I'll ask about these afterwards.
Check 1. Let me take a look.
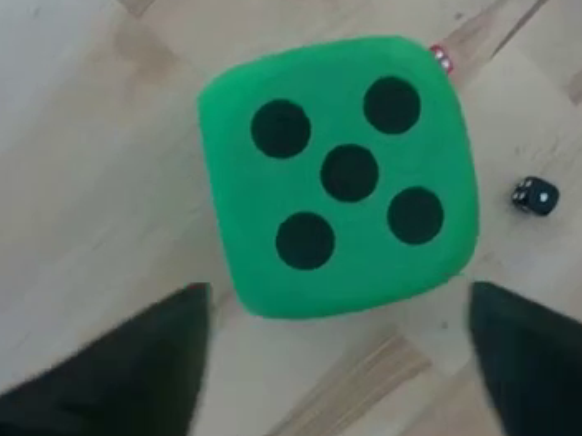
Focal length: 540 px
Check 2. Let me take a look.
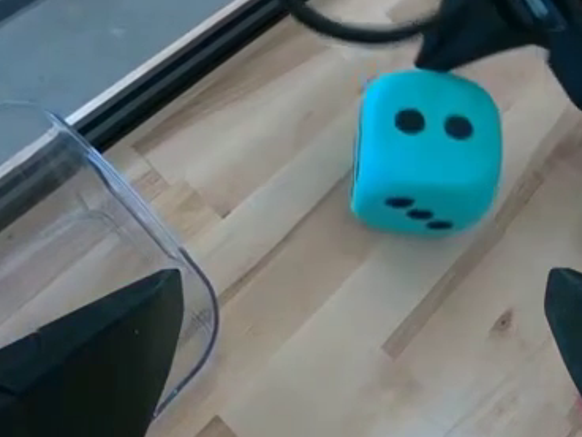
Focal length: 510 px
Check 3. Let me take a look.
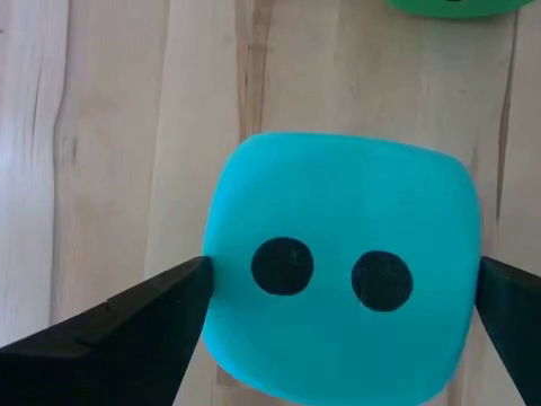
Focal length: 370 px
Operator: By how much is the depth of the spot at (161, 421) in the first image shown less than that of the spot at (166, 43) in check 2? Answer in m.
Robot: 1.348 m.
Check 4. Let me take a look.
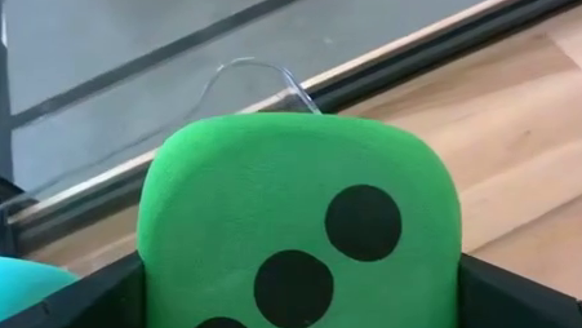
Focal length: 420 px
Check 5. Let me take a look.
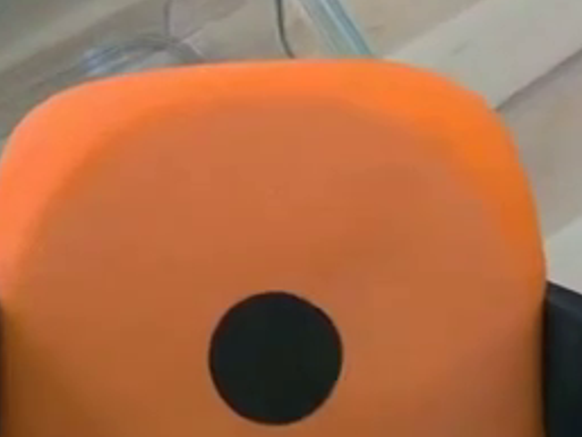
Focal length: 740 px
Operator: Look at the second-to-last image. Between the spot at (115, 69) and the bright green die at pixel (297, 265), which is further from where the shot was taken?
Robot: The spot at (115, 69).
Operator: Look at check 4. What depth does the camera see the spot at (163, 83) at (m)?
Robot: 1.518 m.
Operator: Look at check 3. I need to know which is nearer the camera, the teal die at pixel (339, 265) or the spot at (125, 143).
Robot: The teal die at pixel (339, 265).
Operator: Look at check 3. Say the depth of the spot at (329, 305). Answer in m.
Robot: 0.105 m.
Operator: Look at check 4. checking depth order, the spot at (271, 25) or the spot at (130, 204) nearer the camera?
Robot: The spot at (130, 204).
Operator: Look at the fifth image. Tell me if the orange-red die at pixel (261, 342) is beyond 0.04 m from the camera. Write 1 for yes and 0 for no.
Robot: 1
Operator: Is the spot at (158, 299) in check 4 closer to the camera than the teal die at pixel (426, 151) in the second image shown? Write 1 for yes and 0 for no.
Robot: 1
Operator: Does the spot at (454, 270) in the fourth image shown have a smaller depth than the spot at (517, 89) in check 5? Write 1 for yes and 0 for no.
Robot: 1
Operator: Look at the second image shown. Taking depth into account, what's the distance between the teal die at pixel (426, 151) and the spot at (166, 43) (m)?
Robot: 1.301 m.
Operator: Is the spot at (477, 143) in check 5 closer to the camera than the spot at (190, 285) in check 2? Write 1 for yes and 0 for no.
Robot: 1
